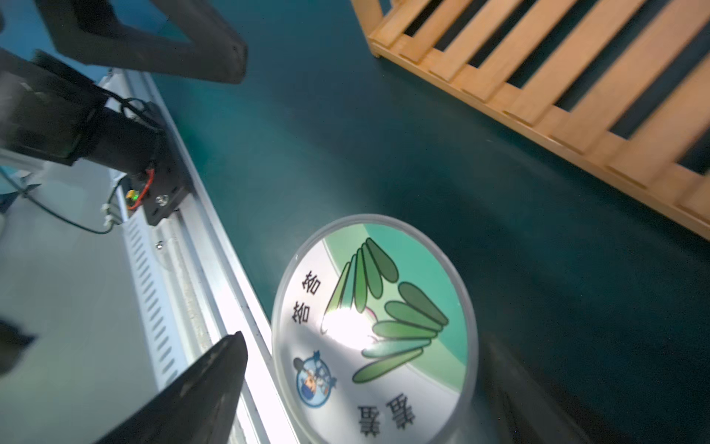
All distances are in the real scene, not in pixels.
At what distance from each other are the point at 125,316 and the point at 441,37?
1.363 ft

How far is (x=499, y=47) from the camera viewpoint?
0.175m

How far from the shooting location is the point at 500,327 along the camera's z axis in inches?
5.90

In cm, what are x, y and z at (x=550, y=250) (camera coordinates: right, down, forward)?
(11.8, 2.4, 15.0)

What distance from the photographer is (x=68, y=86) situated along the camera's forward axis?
0.245 metres

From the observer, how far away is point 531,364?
14.0 cm

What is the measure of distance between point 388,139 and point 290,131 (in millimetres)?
108

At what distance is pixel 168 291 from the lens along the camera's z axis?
265 mm

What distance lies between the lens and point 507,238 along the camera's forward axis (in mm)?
161

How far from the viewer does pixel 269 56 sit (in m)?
0.308

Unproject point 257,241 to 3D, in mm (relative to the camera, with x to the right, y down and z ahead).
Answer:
(-94, 29, 238)

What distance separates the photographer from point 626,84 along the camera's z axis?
0.463ft

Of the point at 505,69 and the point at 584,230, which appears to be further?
the point at 505,69

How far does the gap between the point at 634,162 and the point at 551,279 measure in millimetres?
71

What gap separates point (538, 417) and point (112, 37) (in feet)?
0.600

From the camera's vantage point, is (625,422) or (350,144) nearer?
(625,422)

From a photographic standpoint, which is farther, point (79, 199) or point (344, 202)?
point (79, 199)
